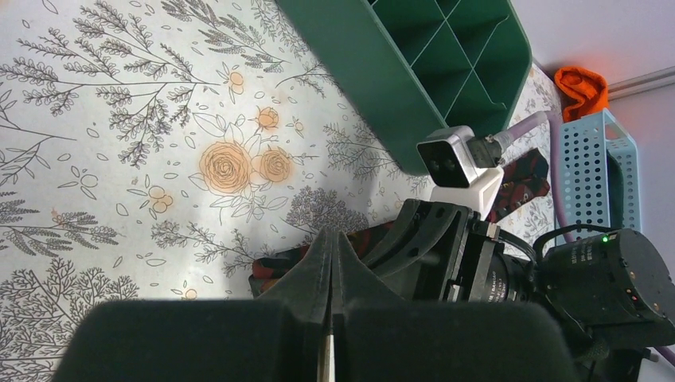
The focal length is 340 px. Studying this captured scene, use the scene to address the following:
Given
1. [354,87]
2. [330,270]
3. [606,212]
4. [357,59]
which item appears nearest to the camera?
[330,270]

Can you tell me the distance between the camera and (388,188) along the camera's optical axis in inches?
14.11

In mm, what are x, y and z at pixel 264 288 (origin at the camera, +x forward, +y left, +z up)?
(245, 53, -67)

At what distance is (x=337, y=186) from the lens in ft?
1.04

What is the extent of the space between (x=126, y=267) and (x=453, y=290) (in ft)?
0.67

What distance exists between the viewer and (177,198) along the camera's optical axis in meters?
0.23

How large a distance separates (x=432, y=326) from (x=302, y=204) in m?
0.26

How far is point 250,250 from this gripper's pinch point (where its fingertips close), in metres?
0.13

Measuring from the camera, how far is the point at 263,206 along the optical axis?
0.27m

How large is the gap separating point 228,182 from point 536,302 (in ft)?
0.79

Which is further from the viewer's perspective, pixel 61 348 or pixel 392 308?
pixel 61 348

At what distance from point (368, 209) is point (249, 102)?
0.492 feet

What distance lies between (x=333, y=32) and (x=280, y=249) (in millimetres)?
185

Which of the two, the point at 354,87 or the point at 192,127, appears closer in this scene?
the point at 192,127

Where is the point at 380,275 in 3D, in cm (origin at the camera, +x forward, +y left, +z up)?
(21.8, -2.6, -5.2)

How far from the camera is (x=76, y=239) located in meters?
0.20

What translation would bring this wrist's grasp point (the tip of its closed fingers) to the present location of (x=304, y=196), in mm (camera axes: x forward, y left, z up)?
(144, 27, 18)

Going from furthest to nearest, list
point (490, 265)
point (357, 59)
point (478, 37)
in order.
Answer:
point (478, 37) > point (357, 59) > point (490, 265)

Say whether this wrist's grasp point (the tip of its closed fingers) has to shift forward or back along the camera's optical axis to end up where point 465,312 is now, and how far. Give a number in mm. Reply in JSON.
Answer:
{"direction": "back", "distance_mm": 116}

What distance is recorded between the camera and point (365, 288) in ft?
0.28

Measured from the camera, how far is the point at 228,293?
245mm

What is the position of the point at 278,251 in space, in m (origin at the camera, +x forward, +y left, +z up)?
(0.273, 0.048, -0.045)

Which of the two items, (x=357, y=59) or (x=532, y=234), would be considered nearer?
(x=357, y=59)

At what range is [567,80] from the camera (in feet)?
2.26

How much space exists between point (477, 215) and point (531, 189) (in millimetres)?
388

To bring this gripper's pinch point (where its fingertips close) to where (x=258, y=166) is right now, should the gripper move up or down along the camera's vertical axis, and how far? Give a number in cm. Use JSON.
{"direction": "up", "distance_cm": 4.1}

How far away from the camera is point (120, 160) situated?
0.696ft
